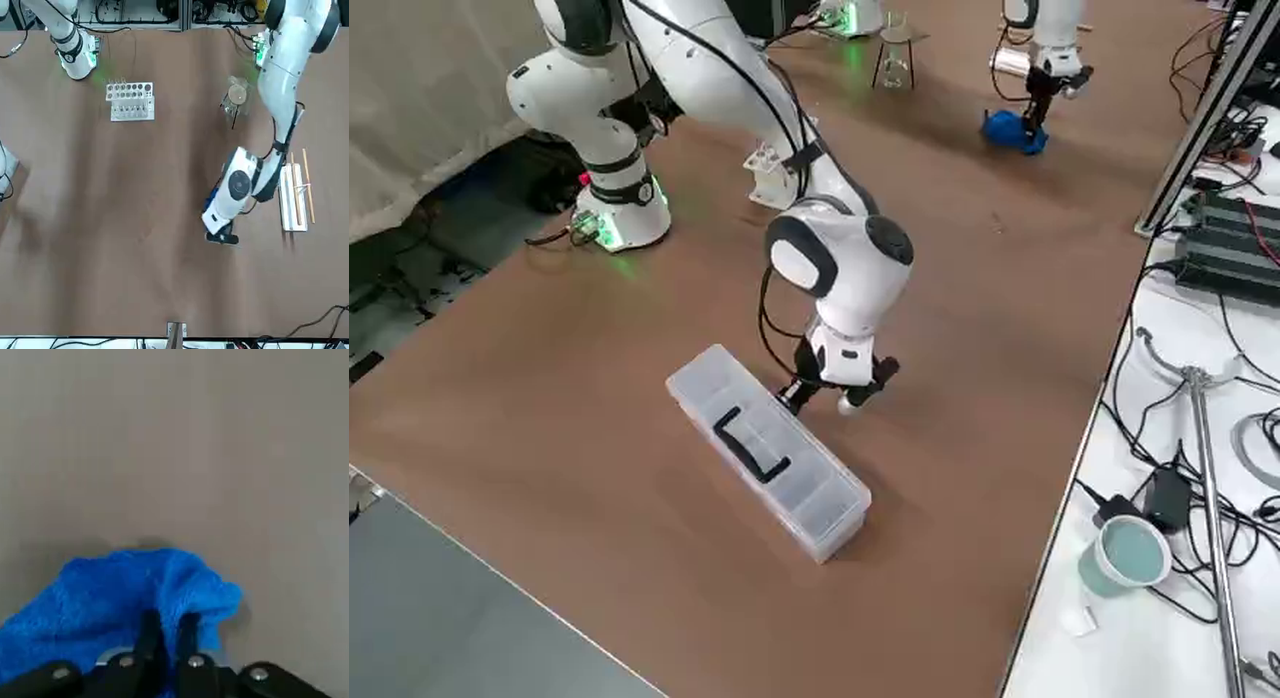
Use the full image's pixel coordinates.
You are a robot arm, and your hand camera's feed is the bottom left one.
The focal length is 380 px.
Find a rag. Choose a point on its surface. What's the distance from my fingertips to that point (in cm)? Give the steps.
Where the fingertips would meet: at (172, 632), depth ≈ 15.6 cm
Rag: at (113, 600), depth ≈ 14.9 cm
Ahead = object depth − fingertip depth = 14.9 − 15.6 = -0.7 cm
Right of the fingertips ≈ -2.3 cm
Down from the fingertips ≈ -1.4 cm
Straight-line distance = √(ahead² + right² + down²) = √((-0.7)² + (-2.3)² + (-1.4)²) = 2.8 cm
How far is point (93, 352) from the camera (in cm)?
16.1
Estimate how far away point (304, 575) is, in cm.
17.5
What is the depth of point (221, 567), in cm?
17.1
